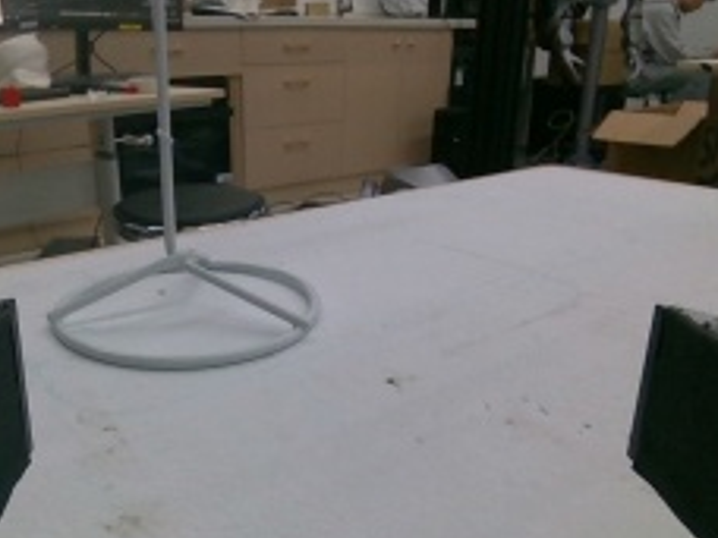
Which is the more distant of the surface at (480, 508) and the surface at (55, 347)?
surface at (55, 347)
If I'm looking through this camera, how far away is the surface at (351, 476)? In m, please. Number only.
0.224
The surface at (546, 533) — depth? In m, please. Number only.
0.205
